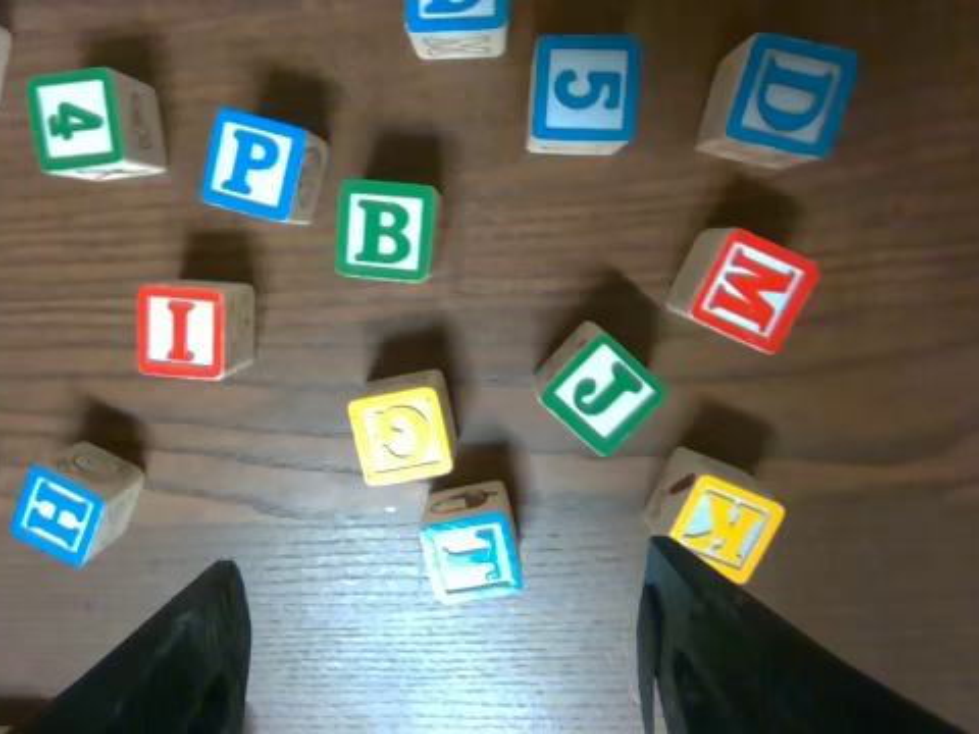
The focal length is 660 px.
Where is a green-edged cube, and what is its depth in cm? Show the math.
Pixel: (384, 211)
Edges: (382, 280), (390, 182)
Size in the image = √((390 - 382)² + (280 - 182)²) = 98 px
Physical size ≈ 3.0 cm
Depth = focal length × physical size / size in the image = 660 × 3.0 / 98 = 20.2 cm
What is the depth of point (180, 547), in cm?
26.9
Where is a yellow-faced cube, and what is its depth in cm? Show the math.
Pixel: (402, 421)
Edges: (393, 380), (414, 480)
Size in the image = √((414 - 393)² + (480 - 380)²) = 102 px
Physical size ≈ 3.4 cm
Depth = focal length × physical size / size in the image = 660 × 3.4 / 102 = 22.0 cm
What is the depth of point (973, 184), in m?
0.216
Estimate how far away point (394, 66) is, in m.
0.228
